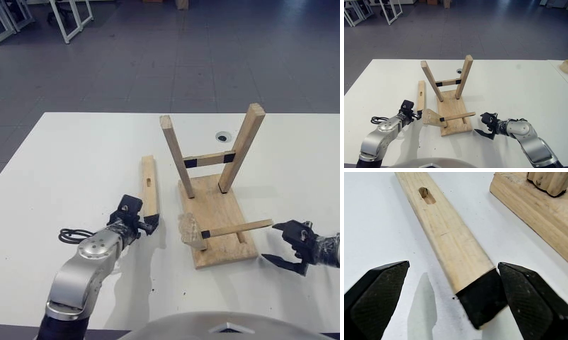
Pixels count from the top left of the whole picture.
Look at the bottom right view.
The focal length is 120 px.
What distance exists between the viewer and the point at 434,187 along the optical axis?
132mm

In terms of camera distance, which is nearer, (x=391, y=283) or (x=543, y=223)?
(x=391, y=283)

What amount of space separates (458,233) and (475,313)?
6.3 cm

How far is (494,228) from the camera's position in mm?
136

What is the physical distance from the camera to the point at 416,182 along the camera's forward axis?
13.8cm

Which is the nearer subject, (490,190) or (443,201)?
(443,201)

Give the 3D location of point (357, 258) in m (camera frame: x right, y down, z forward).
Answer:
(-0.103, 0.002, 0.122)

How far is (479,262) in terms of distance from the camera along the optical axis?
8.8 cm

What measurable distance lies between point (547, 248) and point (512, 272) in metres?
0.077

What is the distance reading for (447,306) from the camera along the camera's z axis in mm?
98

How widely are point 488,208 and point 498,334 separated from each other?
136 millimetres

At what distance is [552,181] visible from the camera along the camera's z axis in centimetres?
9.7

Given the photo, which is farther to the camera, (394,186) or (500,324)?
(394,186)

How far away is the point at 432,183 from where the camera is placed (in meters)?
0.136

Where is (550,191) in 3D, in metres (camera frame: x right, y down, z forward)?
(0.084, -0.057, 0.104)

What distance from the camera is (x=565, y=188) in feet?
0.329

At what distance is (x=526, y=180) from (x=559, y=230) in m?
0.063

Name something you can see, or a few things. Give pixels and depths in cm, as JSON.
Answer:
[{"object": "loose leg", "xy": [444, 226], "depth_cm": 10.5}]
